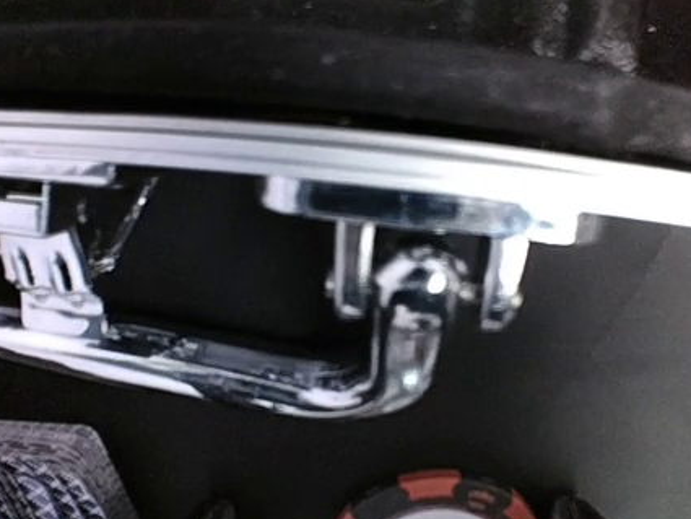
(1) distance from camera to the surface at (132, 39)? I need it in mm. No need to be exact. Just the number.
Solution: 40
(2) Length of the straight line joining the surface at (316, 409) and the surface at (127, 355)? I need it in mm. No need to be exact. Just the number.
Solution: 30
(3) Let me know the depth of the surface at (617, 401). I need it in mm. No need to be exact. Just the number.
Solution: 84
